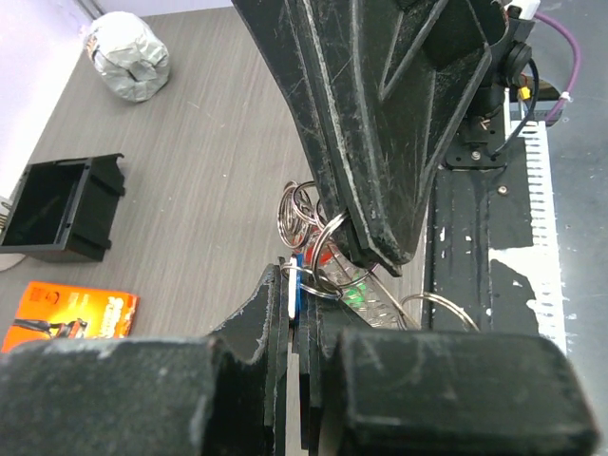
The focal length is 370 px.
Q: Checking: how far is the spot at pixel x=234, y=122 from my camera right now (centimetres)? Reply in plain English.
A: The z-distance from the camera to the spot at pixel x=234, y=122 is 59.2 cm.
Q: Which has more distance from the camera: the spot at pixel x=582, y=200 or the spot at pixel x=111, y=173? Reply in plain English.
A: Of the spot at pixel x=111, y=173 and the spot at pixel x=582, y=200, the camera is farther from the spot at pixel x=111, y=173.
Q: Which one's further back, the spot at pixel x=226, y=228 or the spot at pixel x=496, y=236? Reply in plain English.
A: Looking at the spot at pixel x=226, y=228 and the spot at pixel x=496, y=236, the one further back is the spot at pixel x=226, y=228.
